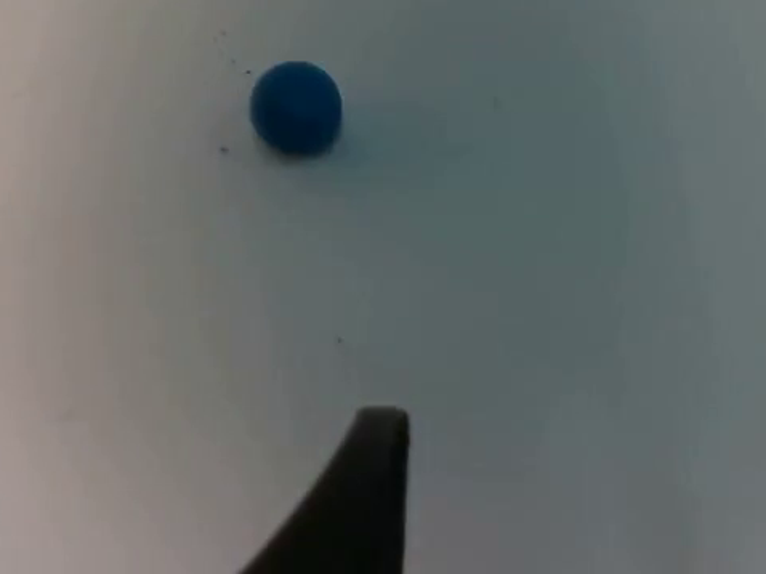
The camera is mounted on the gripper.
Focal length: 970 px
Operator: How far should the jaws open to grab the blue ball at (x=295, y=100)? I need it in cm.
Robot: 3.9
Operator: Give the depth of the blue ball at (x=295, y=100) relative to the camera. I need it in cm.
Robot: 41.0
